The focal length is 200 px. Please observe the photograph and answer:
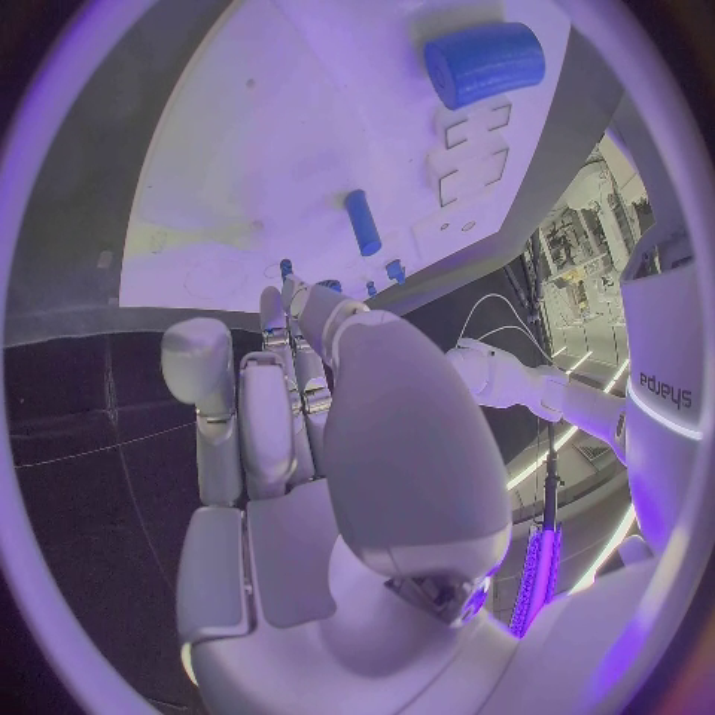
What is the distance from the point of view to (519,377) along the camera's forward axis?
34.7 centimetres

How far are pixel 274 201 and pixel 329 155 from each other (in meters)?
0.049

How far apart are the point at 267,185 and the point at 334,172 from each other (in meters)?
0.049

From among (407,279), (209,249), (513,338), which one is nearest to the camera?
(209,249)

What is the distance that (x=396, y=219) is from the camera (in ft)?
0.641

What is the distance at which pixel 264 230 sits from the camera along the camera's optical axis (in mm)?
148

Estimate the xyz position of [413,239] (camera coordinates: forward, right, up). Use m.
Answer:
(0.240, 0.082, 0.123)

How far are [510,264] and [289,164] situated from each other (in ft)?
2.761

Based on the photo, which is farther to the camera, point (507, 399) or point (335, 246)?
point (507, 399)

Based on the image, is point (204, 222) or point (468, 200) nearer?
point (204, 222)

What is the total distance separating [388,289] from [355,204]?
0.297 metres

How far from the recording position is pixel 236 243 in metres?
0.145

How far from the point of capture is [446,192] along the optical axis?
14.1 centimetres

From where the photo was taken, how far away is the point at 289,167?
0.353ft

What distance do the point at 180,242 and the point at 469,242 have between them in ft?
1.323

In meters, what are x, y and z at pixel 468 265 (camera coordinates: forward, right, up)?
(0.448, 0.304, 0.187)

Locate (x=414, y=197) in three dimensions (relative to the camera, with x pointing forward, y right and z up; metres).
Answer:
(0.169, 0.063, 0.126)

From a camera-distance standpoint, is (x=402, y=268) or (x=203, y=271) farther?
(x=402, y=268)

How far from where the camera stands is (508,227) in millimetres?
287

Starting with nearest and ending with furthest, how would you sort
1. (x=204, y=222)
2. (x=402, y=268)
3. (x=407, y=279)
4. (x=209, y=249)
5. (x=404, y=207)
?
(x=204, y=222) < (x=209, y=249) < (x=404, y=207) < (x=402, y=268) < (x=407, y=279)

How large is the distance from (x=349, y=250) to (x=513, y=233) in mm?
386

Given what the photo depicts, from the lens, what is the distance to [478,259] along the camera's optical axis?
1.412 feet

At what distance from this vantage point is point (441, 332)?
2.319ft
